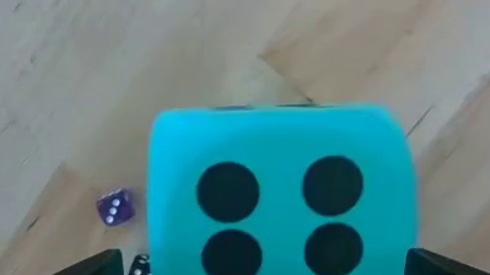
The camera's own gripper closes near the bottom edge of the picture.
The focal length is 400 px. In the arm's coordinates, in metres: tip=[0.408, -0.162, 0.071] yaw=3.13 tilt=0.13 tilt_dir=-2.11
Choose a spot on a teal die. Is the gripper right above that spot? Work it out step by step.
Teal die: pixel (283, 182)
Where the gripper would land: (266, 259)
Offset right in the picture ≈ 0.004 m
Offset up in the picture ≈ 0.022 m
Picture right, in the arm's axes = (cos(yaw), sin(yaw)) = (cos(3.13), sin(3.13)) = (-1.000, 0.012)
Picture up, in the arm's axes = (-sin(yaw), cos(yaw)) = (-0.012, -1.000)
Move = offset right × picture right + offset up × picture up = 0.004 × (-1.000, 0.012) + 0.022 × (-0.012, -1.000) = (-0.004, -0.022) m
New position = tip + move = (0.408, -0.162) + (-0.004, -0.022) = (0.404, -0.184) m
Length of the move = √((-0.004)² + (-0.022)²) = 0.022 m
Lined up (within 0.02 m)? 0.022 ≥ 0.02, so no
